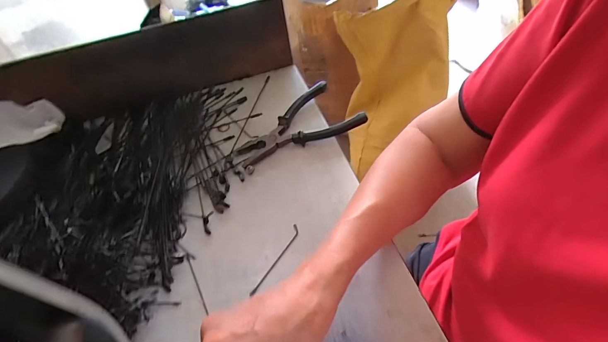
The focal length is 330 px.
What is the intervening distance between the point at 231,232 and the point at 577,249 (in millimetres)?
296

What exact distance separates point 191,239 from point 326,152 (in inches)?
7.73

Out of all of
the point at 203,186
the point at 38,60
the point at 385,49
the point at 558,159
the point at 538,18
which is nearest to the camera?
the point at 558,159

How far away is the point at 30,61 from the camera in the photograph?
17.81 inches

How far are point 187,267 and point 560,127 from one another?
1.120 feet

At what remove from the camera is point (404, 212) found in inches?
11.99

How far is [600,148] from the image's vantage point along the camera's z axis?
18.8cm

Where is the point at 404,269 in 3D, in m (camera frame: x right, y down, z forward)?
(0.103, 0.102, 0.338)

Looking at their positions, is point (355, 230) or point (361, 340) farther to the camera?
point (361, 340)

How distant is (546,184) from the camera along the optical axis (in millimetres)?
208

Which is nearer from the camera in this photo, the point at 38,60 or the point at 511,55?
the point at 511,55

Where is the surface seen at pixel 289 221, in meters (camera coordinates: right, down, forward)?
(-0.016, 0.056, 0.364)

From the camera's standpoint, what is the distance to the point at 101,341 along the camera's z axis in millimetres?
183

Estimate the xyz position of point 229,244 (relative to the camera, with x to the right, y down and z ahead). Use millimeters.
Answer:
(-80, 79, 353)

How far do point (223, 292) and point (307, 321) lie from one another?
146mm

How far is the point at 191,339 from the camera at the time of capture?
0.294m

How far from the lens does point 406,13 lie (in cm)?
88.8

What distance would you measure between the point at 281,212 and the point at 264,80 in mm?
255

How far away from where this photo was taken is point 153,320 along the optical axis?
12.16 inches

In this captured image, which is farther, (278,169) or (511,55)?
(278,169)

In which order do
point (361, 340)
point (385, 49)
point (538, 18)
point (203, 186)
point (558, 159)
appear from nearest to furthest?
point (558, 159), point (538, 18), point (361, 340), point (203, 186), point (385, 49)

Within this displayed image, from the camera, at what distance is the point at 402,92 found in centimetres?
106.7

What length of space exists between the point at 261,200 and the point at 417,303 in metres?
0.196
